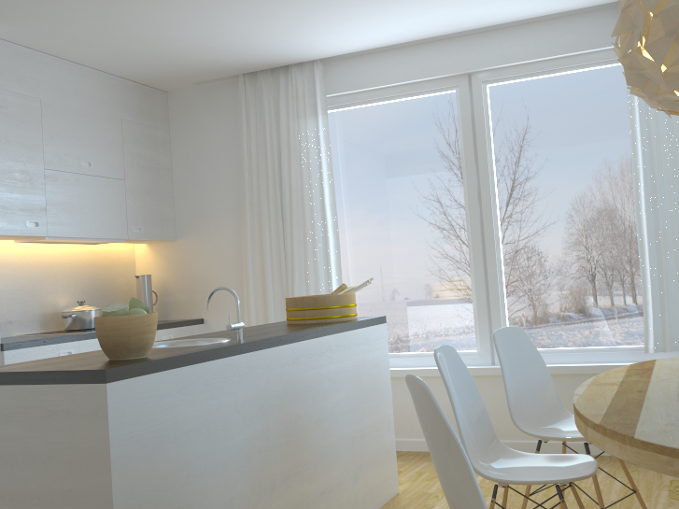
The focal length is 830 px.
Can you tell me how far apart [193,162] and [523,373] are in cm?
337

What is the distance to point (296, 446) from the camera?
3.39 m

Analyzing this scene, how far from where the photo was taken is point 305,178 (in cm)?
576

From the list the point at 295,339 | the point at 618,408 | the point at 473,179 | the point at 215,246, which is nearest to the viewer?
the point at 618,408

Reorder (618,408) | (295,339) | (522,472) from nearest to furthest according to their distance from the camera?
(618,408)
(522,472)
(295,339)

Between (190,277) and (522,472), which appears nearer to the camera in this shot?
(522,472)

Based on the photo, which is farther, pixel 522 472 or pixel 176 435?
pixel 522 472

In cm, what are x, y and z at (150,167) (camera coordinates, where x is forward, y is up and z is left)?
(602, 64, 139)

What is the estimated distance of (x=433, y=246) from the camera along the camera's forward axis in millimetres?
5589

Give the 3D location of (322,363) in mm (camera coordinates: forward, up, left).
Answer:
(3701, -487, 76)

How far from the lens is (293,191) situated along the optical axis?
5783 mm

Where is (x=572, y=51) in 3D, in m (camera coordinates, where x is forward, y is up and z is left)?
(5.16, 1.26, -1.44)

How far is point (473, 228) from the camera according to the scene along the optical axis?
545cm

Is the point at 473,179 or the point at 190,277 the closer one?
the point at 473,179

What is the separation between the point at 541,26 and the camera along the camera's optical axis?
5.23 meters

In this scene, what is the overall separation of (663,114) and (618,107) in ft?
1.07

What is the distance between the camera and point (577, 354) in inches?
205

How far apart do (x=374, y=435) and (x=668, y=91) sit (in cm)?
228

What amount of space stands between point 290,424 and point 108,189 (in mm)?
2816

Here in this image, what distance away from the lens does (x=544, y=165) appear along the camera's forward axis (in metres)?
5.32

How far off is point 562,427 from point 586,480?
105 cm

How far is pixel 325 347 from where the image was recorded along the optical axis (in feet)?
12.3

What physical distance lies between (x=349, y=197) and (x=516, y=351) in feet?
7.74
